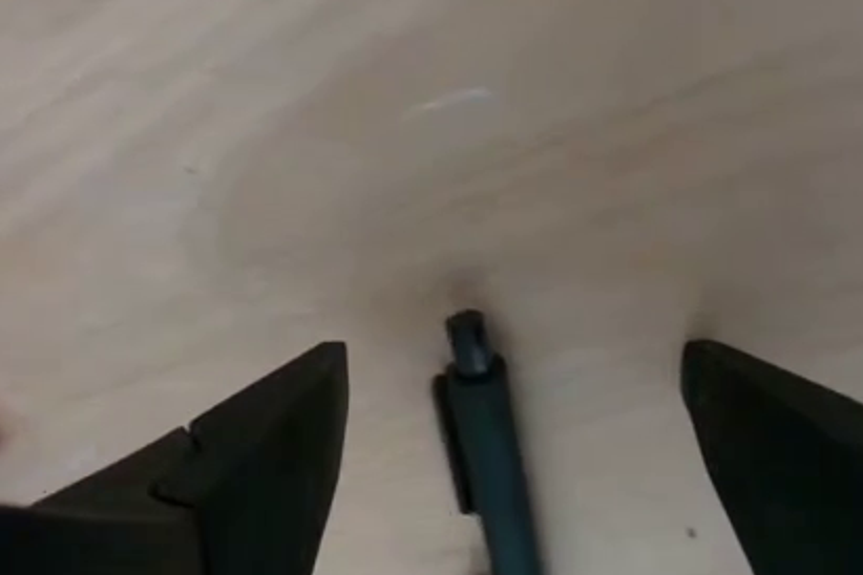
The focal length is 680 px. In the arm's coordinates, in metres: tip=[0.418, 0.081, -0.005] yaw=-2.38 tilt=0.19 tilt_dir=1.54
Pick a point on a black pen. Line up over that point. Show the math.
Black pen: at (488, 450)
Where the gripper would land: (517, 368)
Error right in the picture ≈ -0.003 m
Error up in the picture ≈ -0.014 m
Picture right, in the arm's axes = (cos(yaw), sin(yaw)) = (cos(-2.38), sin(-2.38)) = (-0.724, -0.690)
Picture up, in the arm's axes = (-sin(yaw), cos(yaw)) = (0.690, -0.724)
Move = error right * picture right + error up * picture up = -0.003 * (-0.724, -0.690) + (-0.014) * (0.690, -0.724) = (-0.007, 0.012) m
Goal = tip + move = (0.418, 0.081) + (-0.007, 0.012) = (0.411, 0.093) m
Distance to move = sqrt((-0.007)^2 + 0.012^2) = 0.014 m
Lined up before moving (within 0.02 m)? 0.014 < 0.02, so yes
